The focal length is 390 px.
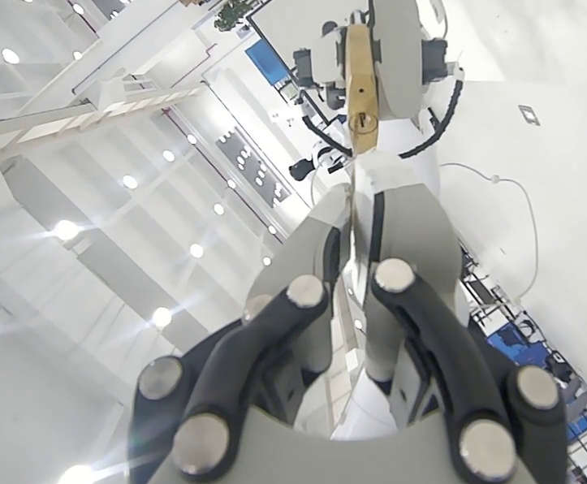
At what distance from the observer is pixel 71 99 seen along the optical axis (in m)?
4.58

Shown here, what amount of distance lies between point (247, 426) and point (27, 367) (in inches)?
167.52

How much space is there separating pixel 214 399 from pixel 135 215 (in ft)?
16.93

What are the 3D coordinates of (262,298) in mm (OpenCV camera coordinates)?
(-6, 12, 93)

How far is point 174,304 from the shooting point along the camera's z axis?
15.382 feet

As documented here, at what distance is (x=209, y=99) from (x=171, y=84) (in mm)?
624

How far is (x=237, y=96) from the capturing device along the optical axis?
235.44 inches

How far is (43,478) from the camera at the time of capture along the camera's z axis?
330.0cm

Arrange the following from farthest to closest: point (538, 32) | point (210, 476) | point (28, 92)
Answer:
point (28, 92) > point (538, 32) > point (210, 476)

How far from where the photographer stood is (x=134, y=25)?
15.229 feet

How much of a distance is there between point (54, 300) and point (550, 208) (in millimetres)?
4186

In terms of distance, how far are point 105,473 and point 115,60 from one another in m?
4.43

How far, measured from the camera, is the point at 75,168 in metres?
4.53

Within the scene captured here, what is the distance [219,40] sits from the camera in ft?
18.26

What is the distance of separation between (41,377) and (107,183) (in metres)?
2.20

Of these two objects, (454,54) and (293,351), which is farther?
(454,54)

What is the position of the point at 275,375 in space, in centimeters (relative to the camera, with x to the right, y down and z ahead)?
(-0.3, 2.6, 8.3)

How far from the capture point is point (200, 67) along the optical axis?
19.311ft

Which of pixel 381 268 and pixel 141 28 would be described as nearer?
pixel 381 268

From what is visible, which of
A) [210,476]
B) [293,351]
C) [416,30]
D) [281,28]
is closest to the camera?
[210,476]

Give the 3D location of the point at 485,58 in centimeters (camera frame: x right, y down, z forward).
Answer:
(23.9, -22.7, 43.3)

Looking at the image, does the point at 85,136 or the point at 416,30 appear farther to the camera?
the point at 85,136

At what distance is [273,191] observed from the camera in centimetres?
649.5
